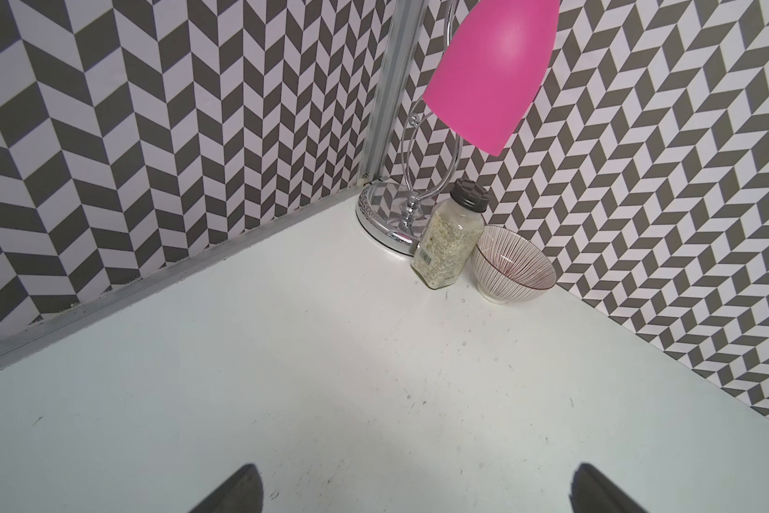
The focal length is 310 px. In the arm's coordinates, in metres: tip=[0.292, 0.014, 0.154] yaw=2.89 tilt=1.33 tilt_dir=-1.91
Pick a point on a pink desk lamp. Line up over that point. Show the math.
Pink desk lamp: pixel (493, 65)
Spot straight below the gripper: below the picture
Gap right in the picture ≈ 0.033 m
Gap up in the picture ≈ 0.239 m
Picture right, in the arm's axes = (cos(yaw), sin(yaw)) = (cos(2.89), sin(2.89)) = (-0.969, 0.249)
Picture up, in the arm's axes = (-sin(yaw), cos(yaw)) = (-0.249, -0.969)
Move = gap right * picture right + gap up * picture up = 0.033 * (-0.969, 0.249) + 0.239 * (-0.249, -0.969) = (-0.091, -0.223) m
Target = tip + move = (0.292, 0.014) + (-0.091, -0.223) = (0.201, -0.209) m
Distance to move = sqrt((-0.091)^2 + (-0.223)^2) = 0.241 m
Lined up already (within 0.02 m)? 0.241 >= 0.02, so no
